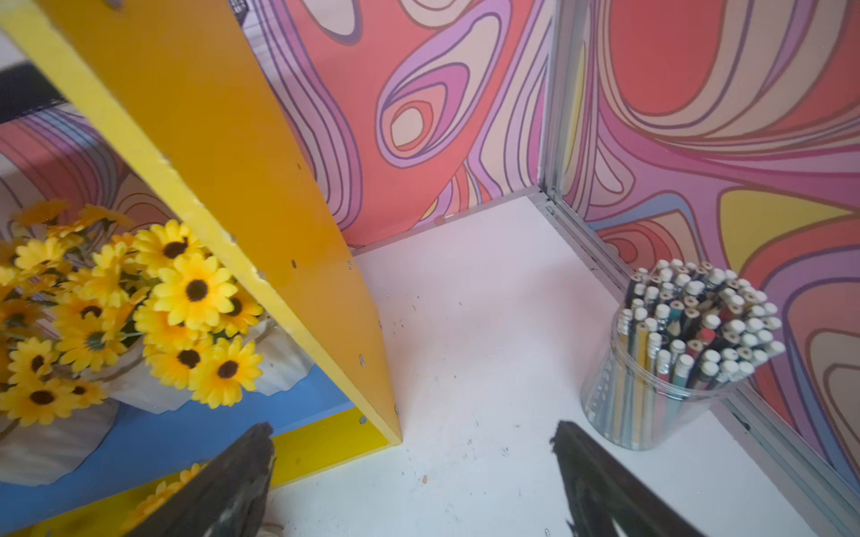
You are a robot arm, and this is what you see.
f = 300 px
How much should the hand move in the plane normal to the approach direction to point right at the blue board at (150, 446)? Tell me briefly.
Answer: It's 25.3 centimetres left and 17.9 centimetres down.
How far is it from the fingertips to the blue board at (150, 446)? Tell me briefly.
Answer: The gap is 33.2 centimetres.
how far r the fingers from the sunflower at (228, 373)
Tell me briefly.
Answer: 15.1 centimetres.
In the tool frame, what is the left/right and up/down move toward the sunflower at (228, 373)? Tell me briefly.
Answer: Go 11.9 centimetres left and 5.1 centimetres down.
